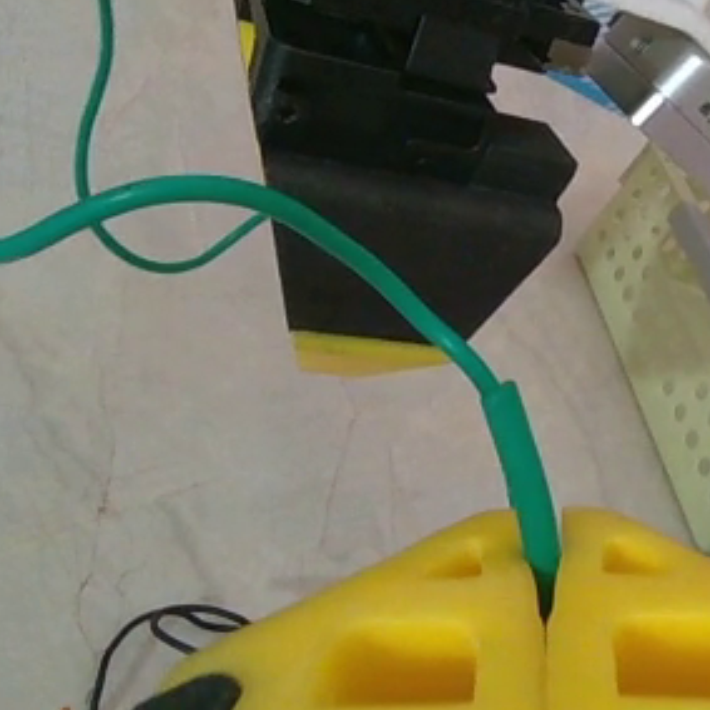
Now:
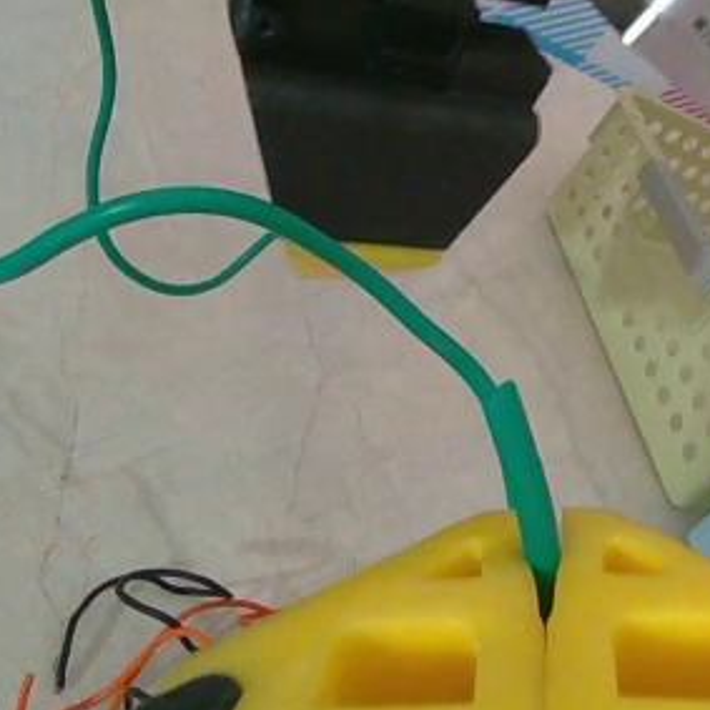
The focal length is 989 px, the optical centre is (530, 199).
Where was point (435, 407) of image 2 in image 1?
[464, 447]
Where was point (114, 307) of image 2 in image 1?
[152, 341]
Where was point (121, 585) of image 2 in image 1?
[155, 620]
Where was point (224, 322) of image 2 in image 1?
[259, 357]
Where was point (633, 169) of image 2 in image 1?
[663, 211]
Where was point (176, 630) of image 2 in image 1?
hidden
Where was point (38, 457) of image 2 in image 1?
[76, 489]
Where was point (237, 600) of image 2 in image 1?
hidden
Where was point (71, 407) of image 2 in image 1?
[109, 440]
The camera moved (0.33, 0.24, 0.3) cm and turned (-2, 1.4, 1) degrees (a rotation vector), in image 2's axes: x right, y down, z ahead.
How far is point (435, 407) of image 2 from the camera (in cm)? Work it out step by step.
Same point in image 1: (464, 447)
Lens distortion: small
Without the rotation = (464, 447) rotated by (2, -1.4, -1) degrees = (444, 412)
Shift in x = 444 − 435 = 9 px, too small to triangulate
Depth by eye ≈ 37.4 cm
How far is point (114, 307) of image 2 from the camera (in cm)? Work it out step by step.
Same point in image 1: (152, 341)
Lens distortion: small
Without the rotation = (152, 341) rotated by (2, -1.4, -1) degrees = (128, 314)
Shift in x = 128 − 114 = 14 px
Pixels from centre = 128 − 530 = -402 px
Depth = (focal length × move right − pixels from centre × move ahead) ÷ shift = (989 × 0.33 − (-402) × 0.3) ÷ 14 = (326.37 − (-120.6)) ÷ 14 = 446.97 ÷ 14 = 31.9 cm
